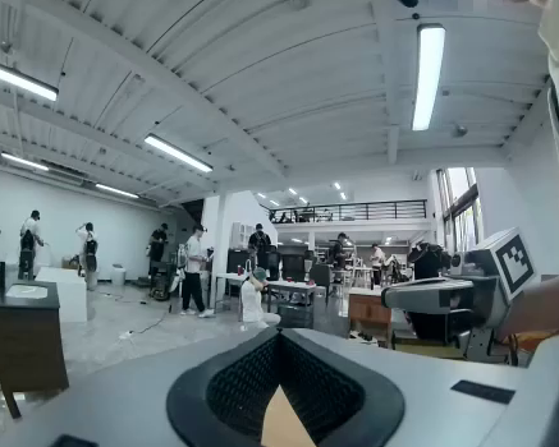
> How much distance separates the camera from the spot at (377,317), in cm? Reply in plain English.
240 centimetres or so.
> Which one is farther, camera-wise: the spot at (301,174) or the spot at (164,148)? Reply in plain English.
The more distant is the spot at (301,174).
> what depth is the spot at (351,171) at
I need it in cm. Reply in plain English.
It's about 336 centimetres away.
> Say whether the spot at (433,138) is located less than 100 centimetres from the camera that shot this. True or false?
False
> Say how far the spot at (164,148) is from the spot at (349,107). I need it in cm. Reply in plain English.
roughly 266 centimetres
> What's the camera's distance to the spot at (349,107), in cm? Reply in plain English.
Roughly 213 centimetres.
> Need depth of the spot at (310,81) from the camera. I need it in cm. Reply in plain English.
The camera is 179 centimetres from the spot at (310,81).
